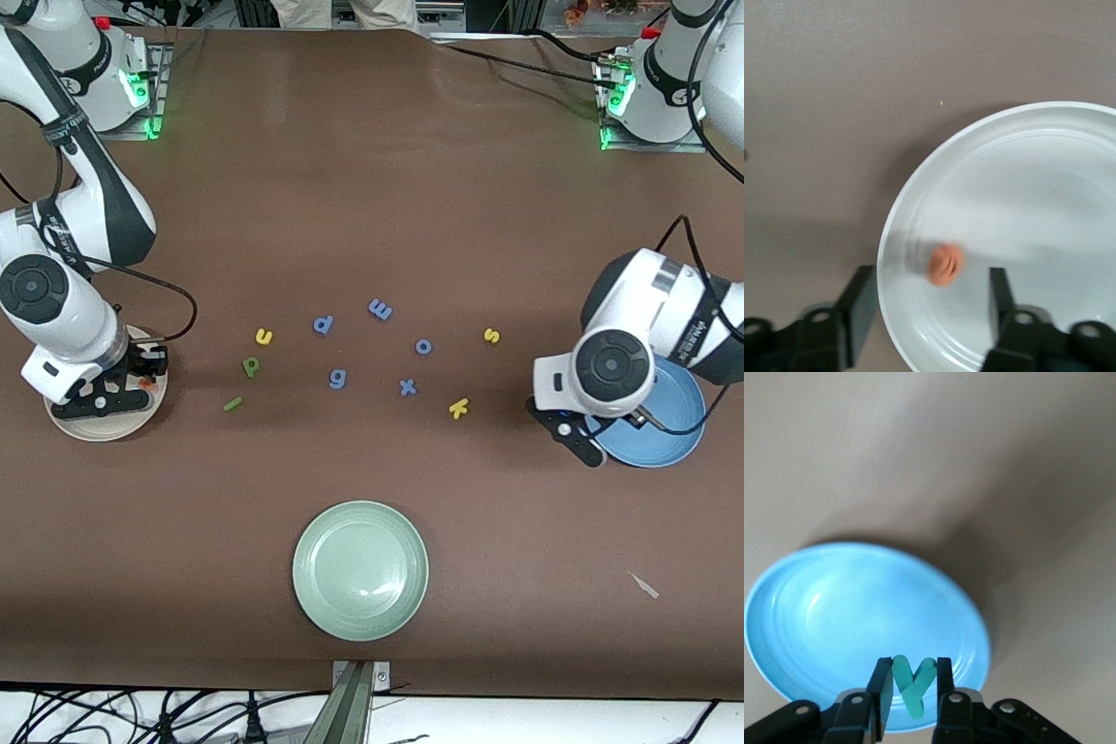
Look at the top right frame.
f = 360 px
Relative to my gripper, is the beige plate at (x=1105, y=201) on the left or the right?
right
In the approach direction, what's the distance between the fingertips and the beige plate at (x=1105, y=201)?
60 mm
